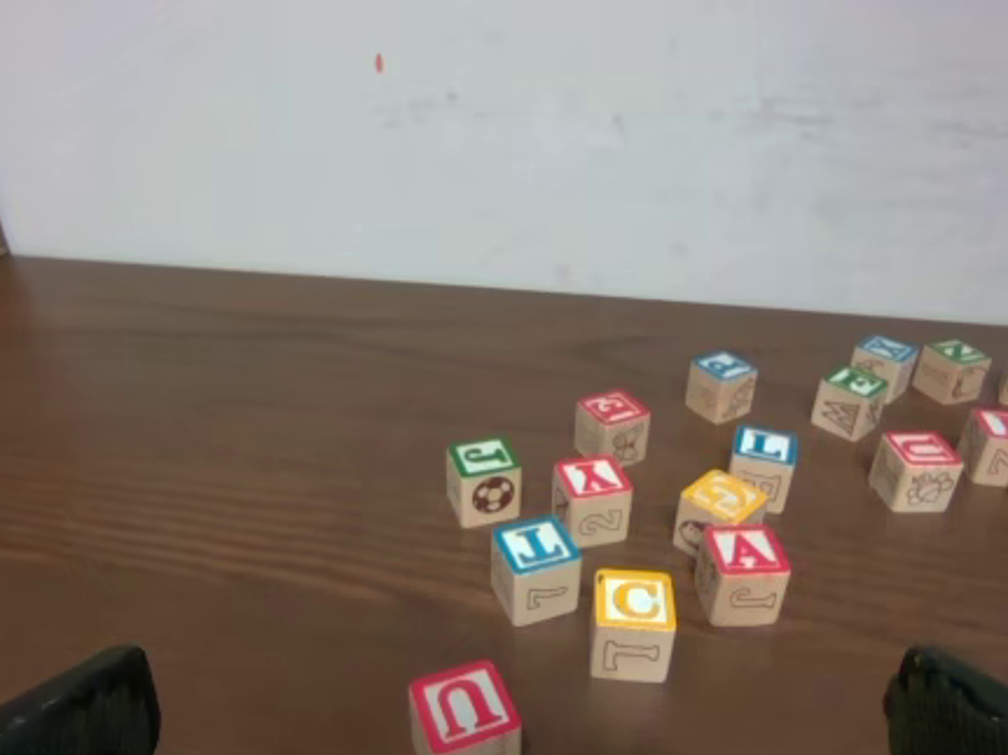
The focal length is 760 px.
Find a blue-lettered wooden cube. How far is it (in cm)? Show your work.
Location: (723, 375)
Edge pixels: (711, 421), (728, 353)
Apparent size = √((728 - 711)² + (421 - 353)²) = 70 px
Actual size ≈ 4.3 cm
Depth = focal length · actual size / apparent size = 760 · 4.3 / 70 = 46.7 cm
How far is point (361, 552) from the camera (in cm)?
35.3
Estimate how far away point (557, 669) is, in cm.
29.9
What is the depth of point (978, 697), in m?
0.079
